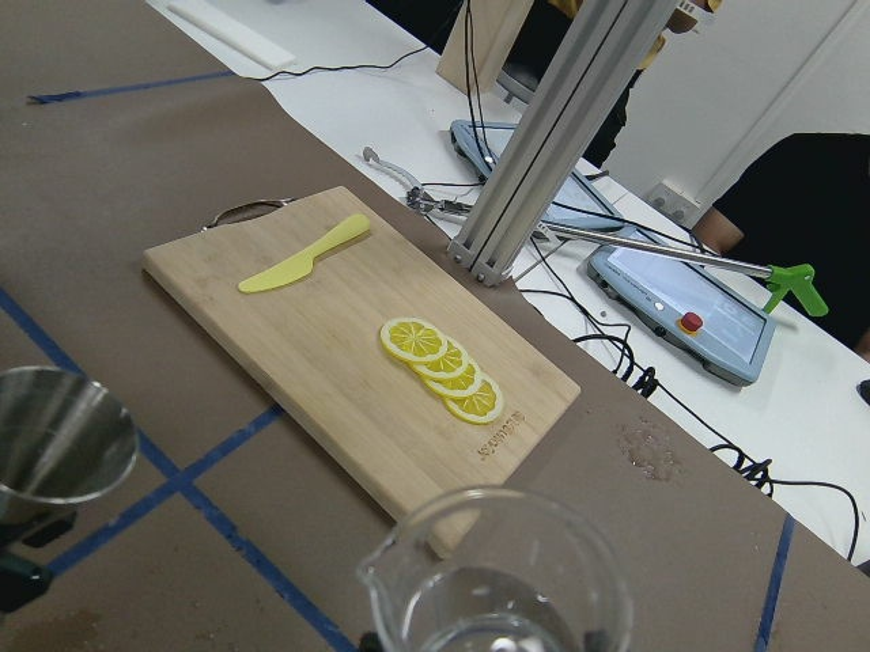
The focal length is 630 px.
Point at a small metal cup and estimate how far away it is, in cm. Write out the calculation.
Pixel: (68, 435)
Endpoints: (69, 372), (69, 511)
Size in pixels = 511 - 372 = 139 px
Physical size ≈ 4.5 cm
Depth = focal length · physical size / size in pixels = 630 · 4.5 / 139 = 20.4 cm
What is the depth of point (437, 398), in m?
0.517
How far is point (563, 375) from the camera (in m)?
0.600
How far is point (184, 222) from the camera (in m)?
0.568
